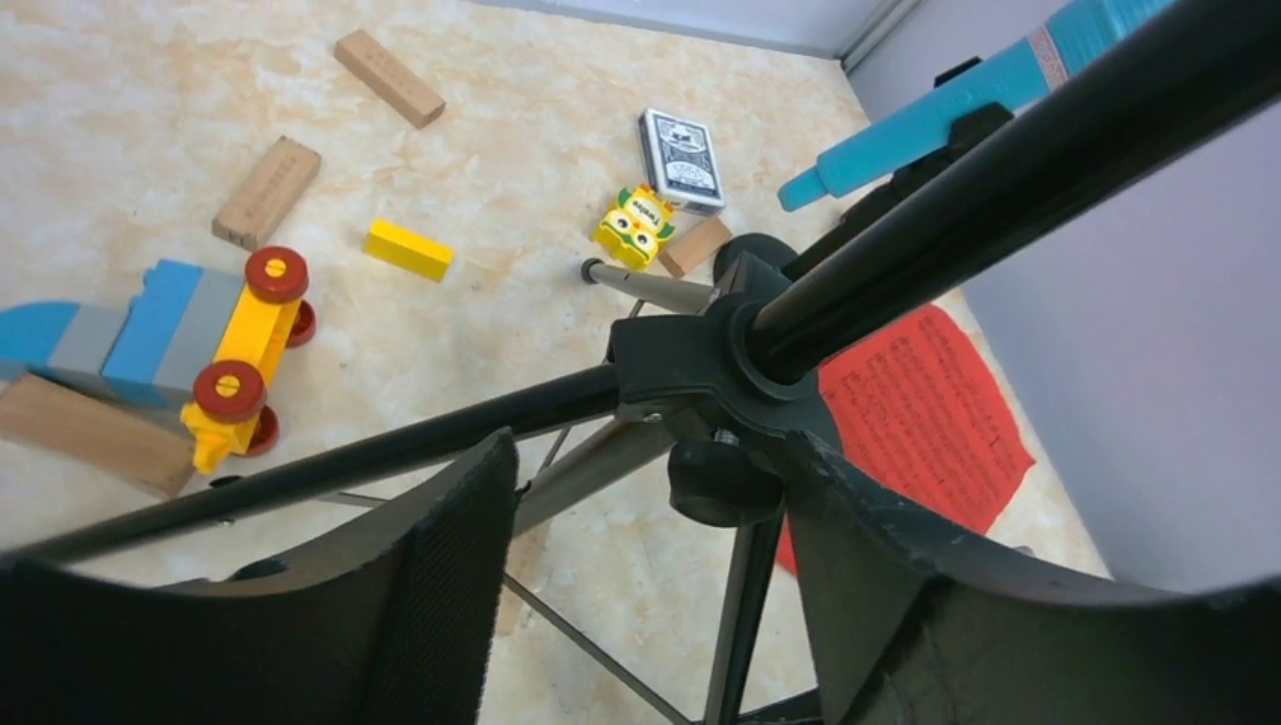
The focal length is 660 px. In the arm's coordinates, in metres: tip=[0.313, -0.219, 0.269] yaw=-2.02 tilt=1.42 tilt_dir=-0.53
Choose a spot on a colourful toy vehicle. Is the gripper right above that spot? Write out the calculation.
Colourful toy vehicle: pixel (633, 230)
Spot straight below the gripper: (422, 610)
Gap right in the image: about 0.104 m
Gap up in the image: about 0.280 m
Image right, in the arm's axes = (cos(yaw), sin(yaw)) = (cos(-2.02), sin(-2.02)) = (-0.434, -0.901)
Image up, in the arm's axes = (-sin(yaw), cos(yaw)) = (0.901, -0.434)
Move = gap right * image right + gap up * image up = 0.104 * (-0.434, -0.901) + 0.280 * (0.901, -0.434) = (0.207, -0.215) m
Goal = tip + move = (0.313, -0.219) + (0.207, -0.215) = (0.520, -0.434) m
Distance to move = sqrt(0.207^2 + (-0.215)^2) = 0.298 m
Lined up (within 0.02 m)? 0.298 >= 0.02, so no
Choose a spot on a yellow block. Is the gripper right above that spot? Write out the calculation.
Yellow block: pixel (402, 248)
Spot straight below the gripper: (422, 610)
Gap right in the image: about -0.052 m
Gap up in the image: about 0.200 m
Image right, in the arm's axes = (cos(yaw), sin(yaw)) = (cos(-2.02), sin(-2.02)) = (-0.434, -0.901)
Image up, in the arm's axes = (-sin(yaw), cos(yaw)) = (0.901, -0.434)
Move = gap right * image right + gap up * image up = -0.052 * (-0.434, -0.901) + 0.200 * (0.901, -0.434) = (0.203, -0.040) m
Goal = tip + move = (0.313, -0.219) + (0.203, -0.040) = (0.516, -0.259) m
Distance to move = sqrt(0.203^2 + (-0.040)^2) = 0.207 m
Lined up (within 0.02 m)? 0.207 >= 0.02, so no
